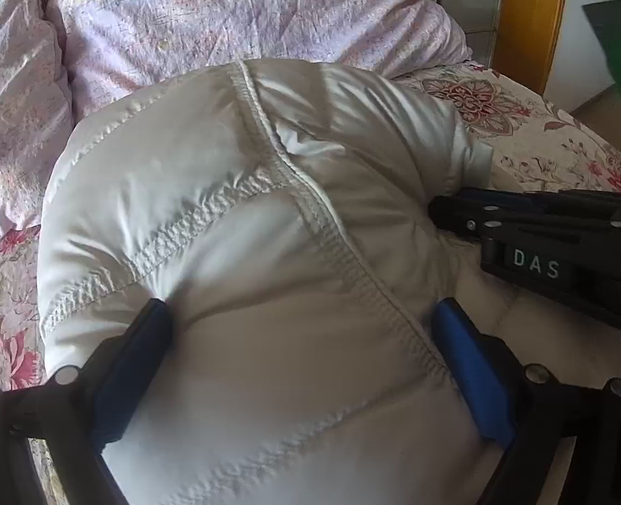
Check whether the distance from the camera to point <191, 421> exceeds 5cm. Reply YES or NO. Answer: YES.
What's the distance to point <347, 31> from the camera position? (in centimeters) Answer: About 33.9cm from the camera.
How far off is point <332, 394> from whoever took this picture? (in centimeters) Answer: About 9.2cm.
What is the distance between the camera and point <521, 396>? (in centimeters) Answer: That's 6.4cm.
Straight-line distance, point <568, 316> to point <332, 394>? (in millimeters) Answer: They're about 99mm apart.
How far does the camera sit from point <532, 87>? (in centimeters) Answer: Somewhere near 112.7cm.
